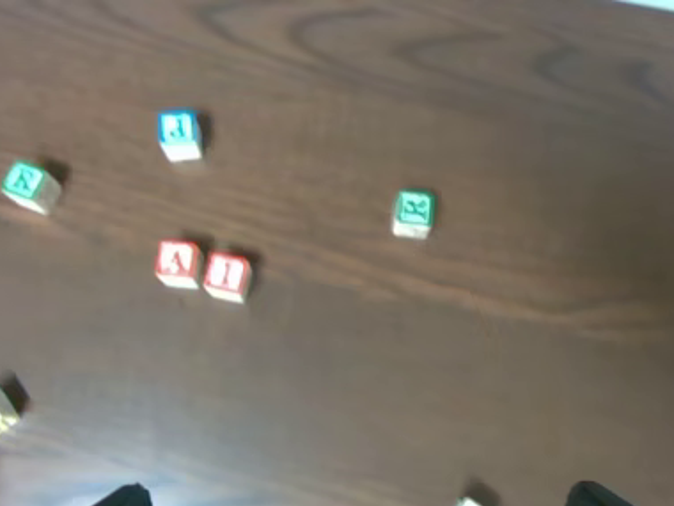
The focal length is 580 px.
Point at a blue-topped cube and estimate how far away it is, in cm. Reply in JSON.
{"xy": [181, 135], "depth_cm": 49.5}
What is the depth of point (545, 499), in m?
0.470
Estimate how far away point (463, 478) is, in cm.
47.2
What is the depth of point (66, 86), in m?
0.533
